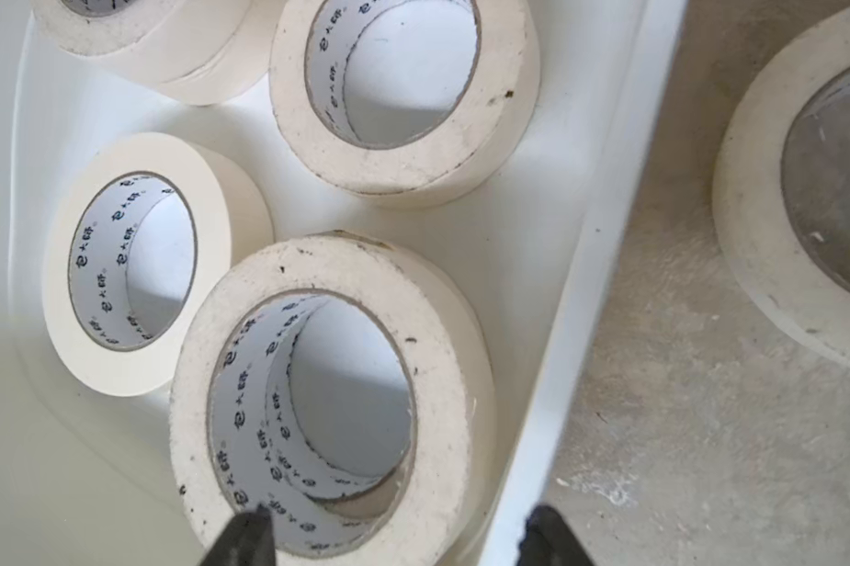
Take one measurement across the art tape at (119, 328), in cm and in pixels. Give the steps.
Physical size ≈ 12.1 cm
Edge pixels: (63, 361), (213, 152)
Apparent size = sqrt((213 - 63)^2 + (361 - 152)^2) = 257 px
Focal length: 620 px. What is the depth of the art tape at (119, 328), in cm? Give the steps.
Depth = focal length * physical size / apparent size = 620 * 12.1 / 257 = 29.2 cm
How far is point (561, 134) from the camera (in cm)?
26.4
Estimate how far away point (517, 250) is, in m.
0.264
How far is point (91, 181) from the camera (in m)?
0.315
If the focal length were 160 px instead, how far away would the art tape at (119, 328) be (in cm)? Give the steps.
Depth = focal length * physical size / apparent size = 160 * 12.1 / 257 = 7.5 cm
